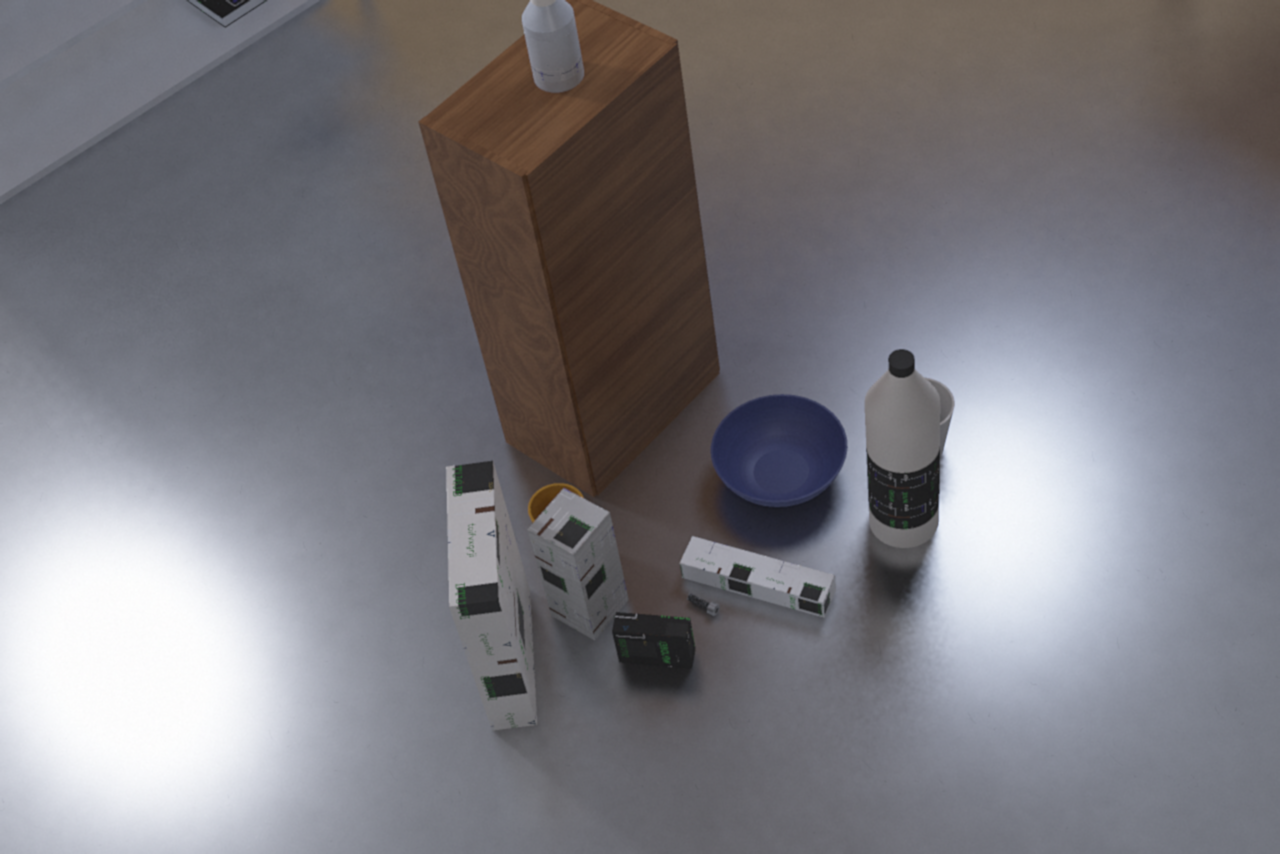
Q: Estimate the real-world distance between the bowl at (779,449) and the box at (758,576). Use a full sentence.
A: A straight line from the bowl at (779,449) to the box at (758,576) would be 0.7 feet long.
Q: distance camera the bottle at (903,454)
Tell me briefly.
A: The depth of the bottle at (903,454) is 7.5 feet.
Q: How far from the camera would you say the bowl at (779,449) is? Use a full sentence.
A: Looking through the camera, the bowl at (779,449) is about 8.3 feet away.
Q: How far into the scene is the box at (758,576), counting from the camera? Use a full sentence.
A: Along the camera's viewing axis, the box at (758,576) is 7.8 feet out.
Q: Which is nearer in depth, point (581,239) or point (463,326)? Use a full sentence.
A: In the depth comparison of point (581,239) and point (463,326), the closer one is point (581,239).
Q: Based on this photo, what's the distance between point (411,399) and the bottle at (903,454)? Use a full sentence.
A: The distance from point (411,399) to the bottle at (903,454) is 2.4 feet.
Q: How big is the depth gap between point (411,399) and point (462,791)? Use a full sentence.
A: Along the optical axis, point (411,399) is offset behind point (462,791) by 1.3 feet.
